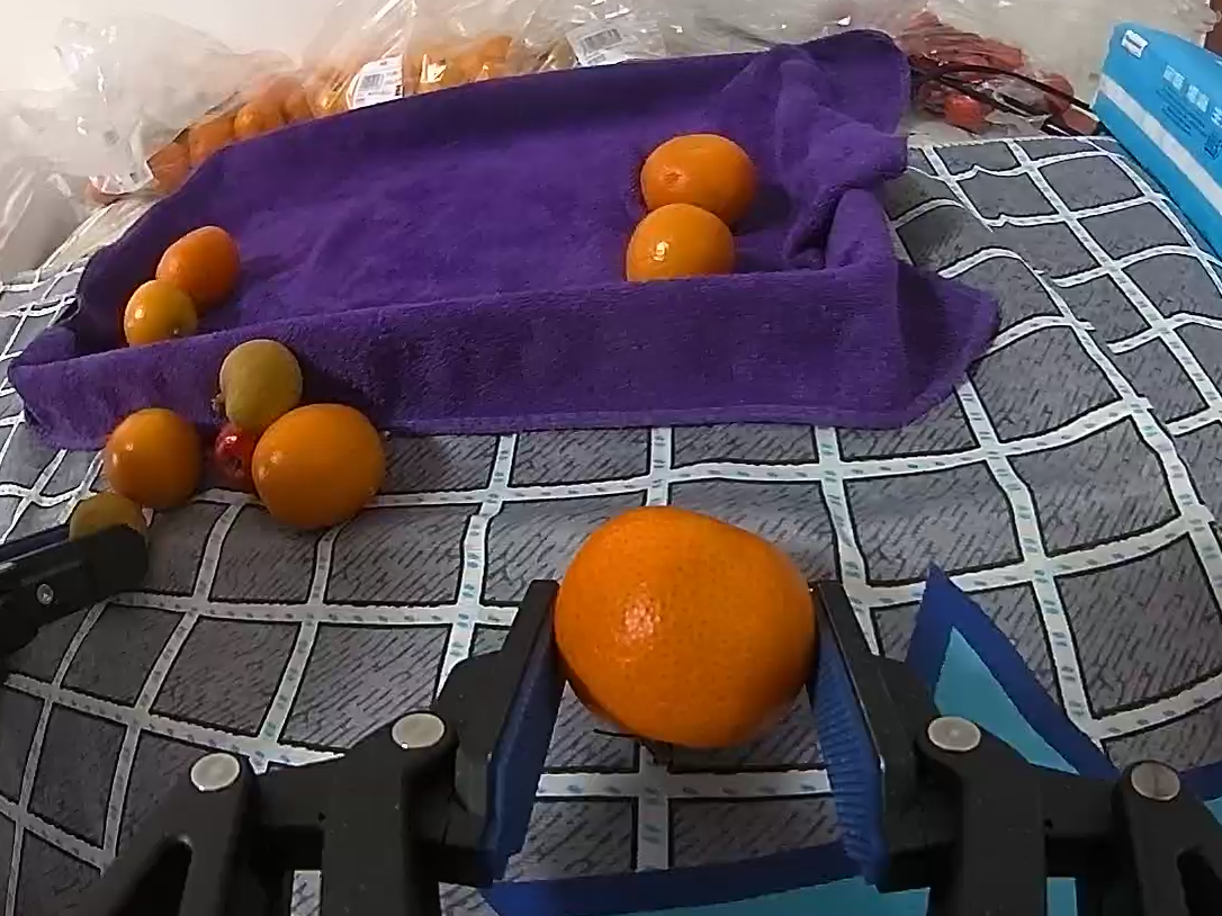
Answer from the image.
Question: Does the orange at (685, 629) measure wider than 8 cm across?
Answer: no

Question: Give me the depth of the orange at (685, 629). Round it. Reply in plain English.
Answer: In this image, the depth of the orange at (685, 629) is roughly 9 cm.

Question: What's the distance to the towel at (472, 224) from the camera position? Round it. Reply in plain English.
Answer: The towel at (472, 224) has a depth from the camera of 26 cm.

